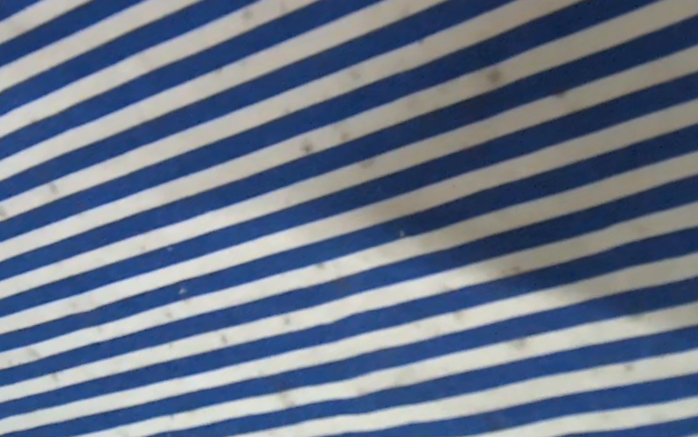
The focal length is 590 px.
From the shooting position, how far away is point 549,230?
124 millimetres

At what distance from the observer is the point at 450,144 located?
122 millimetres

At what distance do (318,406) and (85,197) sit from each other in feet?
0.247

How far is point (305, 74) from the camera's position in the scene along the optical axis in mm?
123

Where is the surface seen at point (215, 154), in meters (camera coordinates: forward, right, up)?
(0.133, -0.031, 0.014)

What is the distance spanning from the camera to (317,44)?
0.396 feet

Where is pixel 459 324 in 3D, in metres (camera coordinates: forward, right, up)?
(0.135, 0.025, -0.022)

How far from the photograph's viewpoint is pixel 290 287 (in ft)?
0.463

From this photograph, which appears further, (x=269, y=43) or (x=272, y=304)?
(x=272, y=304)

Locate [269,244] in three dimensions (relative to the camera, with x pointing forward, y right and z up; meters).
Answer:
(0.139, -0.019, -0.005)

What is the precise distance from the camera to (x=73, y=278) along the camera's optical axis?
15.3 cm

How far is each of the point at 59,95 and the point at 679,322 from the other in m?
0.144

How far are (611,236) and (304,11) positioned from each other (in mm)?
76

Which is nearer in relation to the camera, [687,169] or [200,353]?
[687,169]

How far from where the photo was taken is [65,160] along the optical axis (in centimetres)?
14.1

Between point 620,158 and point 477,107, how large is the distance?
2.9cm

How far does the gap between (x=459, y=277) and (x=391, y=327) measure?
2.0 centimetres

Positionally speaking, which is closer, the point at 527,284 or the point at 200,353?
the point at 527,284

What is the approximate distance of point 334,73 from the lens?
12.2cm

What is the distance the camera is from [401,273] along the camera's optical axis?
134mm
